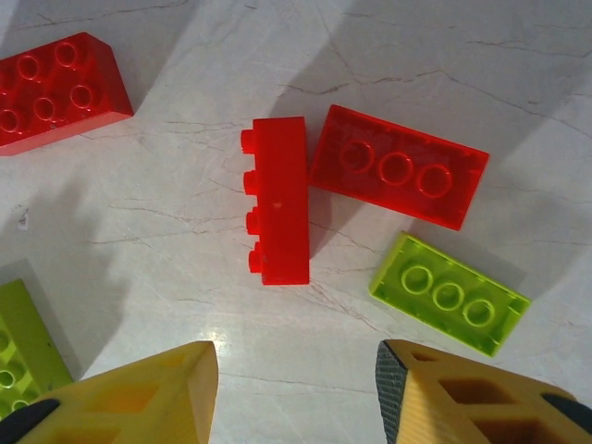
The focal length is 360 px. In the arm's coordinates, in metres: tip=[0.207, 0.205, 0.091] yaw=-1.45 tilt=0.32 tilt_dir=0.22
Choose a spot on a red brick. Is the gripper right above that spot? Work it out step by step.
Red brick: at (277, 198)
Where the gripper would land: (301, 294)
Gap right in the image ≈ -0.007 m
Gap up in the image ≈ 0.038 m
Image right, in the arm's axes = (cos(yaw), sin(yaw)) = (cos(-1.45), sin(-1.45)) = (0.121, -0.993)
Image up, in the arm's axes = (-sin(yaw), cos(yaw)) = (0.993, 0.121)
Move = gap right × image right + gap up × image up = -0.007 × (0.121, -0.993) + 0.038 × (0.993, 0.121) = (0.037, 0.012) m
Target = tip + move = (0.207, 0.205) + (0.037, 0.012) = (0.244, 0.217) m
Length of the move = √(0.037² + 0.012²) = 0.039 m
Lined up (within 0.02 m)? 0.039 ≥ 0.02, so no
